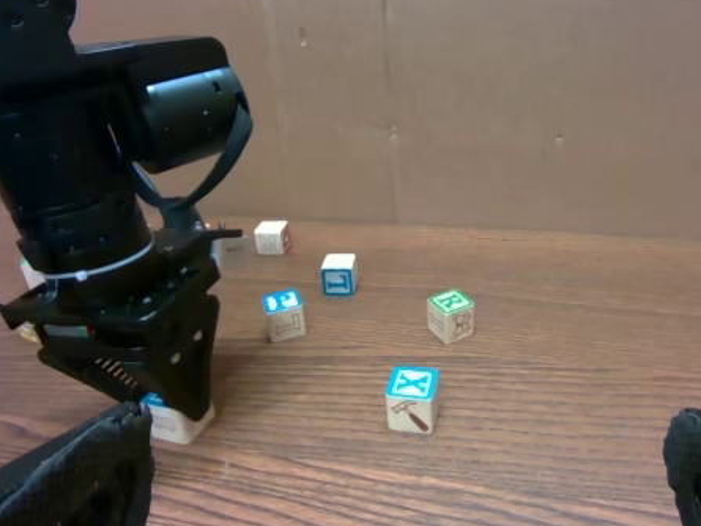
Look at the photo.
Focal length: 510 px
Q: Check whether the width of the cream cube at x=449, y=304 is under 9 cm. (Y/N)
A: Y
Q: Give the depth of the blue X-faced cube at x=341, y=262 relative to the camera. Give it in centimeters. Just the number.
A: 49.3
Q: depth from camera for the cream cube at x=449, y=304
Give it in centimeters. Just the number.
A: 41.9
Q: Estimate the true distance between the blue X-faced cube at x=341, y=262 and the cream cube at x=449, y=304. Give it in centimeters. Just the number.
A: 12.8
